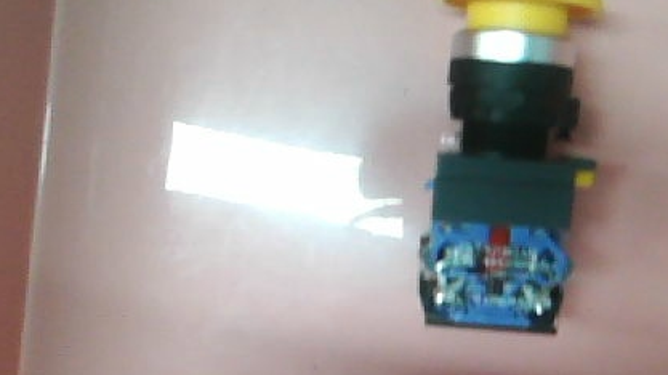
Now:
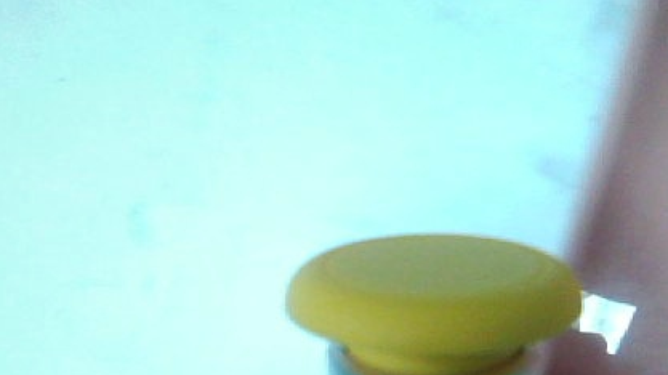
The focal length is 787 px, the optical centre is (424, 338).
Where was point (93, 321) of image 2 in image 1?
out of view
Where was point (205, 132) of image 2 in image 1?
out of view
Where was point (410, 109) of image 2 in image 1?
out of view
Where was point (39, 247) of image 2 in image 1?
out of view
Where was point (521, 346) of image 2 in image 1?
moved
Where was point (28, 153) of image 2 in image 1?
out of view
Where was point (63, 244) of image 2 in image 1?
out of view
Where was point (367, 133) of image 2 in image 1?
out of view
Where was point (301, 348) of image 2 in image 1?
out of view
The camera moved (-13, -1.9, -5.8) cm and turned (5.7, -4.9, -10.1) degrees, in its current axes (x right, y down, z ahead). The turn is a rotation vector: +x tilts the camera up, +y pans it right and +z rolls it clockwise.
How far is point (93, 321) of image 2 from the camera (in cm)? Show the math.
Match in image 1: out of view, so can't triangulate
Depth by eye ≈ 30.6 cm
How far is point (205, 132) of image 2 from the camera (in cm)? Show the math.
Match in image 1: out of view, so can't triangulate
Depth by eye ≈ 29.4 cm
